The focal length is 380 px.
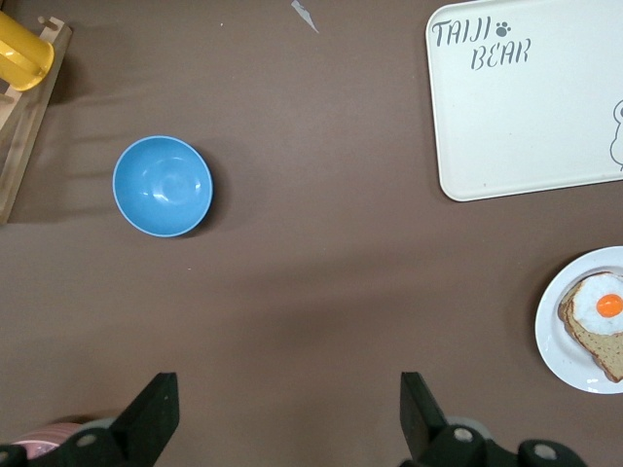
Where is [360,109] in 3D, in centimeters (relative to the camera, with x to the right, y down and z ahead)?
(6.5, -18.1, 53.1)

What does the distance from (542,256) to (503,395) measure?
0.225 metres

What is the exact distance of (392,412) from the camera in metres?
0.593

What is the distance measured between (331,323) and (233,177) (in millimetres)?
263

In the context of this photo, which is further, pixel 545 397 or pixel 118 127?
pixel 545 397

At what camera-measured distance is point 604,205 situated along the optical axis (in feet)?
1.771

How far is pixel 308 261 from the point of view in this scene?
56.3 cm

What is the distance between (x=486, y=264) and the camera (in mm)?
557

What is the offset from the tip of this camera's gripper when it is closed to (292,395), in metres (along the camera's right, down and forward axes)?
(-0.024, 0.187, 0.430)

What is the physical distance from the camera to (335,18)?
51.6cm

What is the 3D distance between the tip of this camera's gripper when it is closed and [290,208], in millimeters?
404

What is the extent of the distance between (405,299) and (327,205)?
0.600 ft

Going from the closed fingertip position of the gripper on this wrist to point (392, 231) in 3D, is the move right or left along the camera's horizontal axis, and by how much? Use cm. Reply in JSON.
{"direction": "right", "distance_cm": 12.5}

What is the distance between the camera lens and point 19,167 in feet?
1.804

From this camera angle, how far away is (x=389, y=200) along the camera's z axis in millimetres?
548

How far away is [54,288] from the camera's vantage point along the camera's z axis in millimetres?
581

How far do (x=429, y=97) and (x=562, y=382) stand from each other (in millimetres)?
480

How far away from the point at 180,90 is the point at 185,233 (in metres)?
0.206

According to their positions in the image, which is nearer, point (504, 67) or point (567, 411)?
point (504, 67)

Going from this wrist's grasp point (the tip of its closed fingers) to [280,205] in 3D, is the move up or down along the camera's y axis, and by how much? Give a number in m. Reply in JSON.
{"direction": "up", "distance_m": 0.109}

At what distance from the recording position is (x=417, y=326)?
1.879ft

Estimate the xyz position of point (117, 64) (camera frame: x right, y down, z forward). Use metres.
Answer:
(-0.281, -0.246, 0.532)

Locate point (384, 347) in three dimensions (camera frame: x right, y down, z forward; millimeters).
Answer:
(108, 169, 579)

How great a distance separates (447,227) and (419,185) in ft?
0.244
